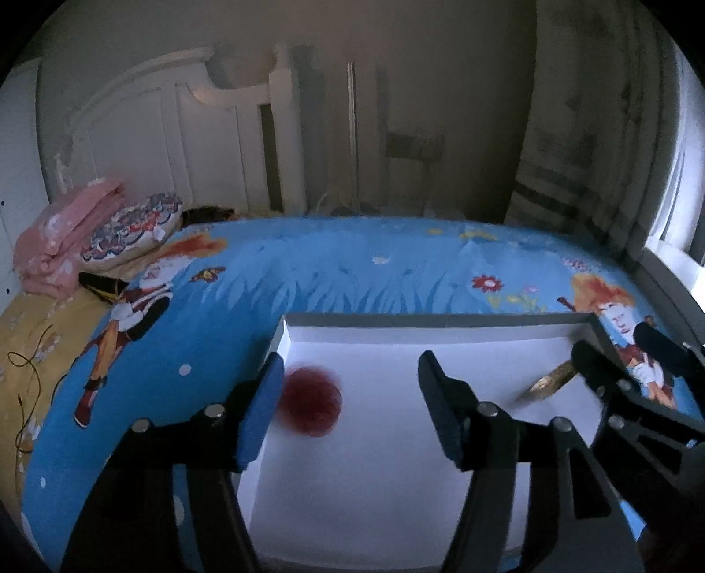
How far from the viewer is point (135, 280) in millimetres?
299

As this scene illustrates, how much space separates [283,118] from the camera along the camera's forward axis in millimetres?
674

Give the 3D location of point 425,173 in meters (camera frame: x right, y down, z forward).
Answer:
(0.235, -0.373, 0.790)

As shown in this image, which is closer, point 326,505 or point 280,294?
point 326,505

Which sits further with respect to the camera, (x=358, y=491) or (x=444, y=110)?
(x=444, y=110)

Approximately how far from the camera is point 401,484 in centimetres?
12.9

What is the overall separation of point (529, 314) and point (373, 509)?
190 mm

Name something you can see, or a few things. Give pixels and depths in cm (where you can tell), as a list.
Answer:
- shallow white tray [397,485]: 12.9 cm
- bed [308,273]: 30.3 cm
- white headboard [167,132]: 69.5 cm
- gold bangle [551,381]
- patterned cushion [131,229]: 51.8 cm
- fuzzy dark-red pompom [310,403]: 15.7 cm

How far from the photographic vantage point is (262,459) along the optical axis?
0.463 ft

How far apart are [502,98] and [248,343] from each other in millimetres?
930

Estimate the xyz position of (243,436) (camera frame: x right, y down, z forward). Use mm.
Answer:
(-31, 43, 66)

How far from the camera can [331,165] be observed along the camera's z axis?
79.8cm

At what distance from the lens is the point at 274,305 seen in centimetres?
26.2

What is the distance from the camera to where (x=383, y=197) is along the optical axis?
851 millimetres

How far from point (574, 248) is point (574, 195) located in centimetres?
21.7

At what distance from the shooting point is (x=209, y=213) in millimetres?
755

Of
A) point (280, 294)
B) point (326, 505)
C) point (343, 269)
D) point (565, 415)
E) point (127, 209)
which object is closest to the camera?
point (326, 505)

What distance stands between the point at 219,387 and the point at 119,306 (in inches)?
8.46
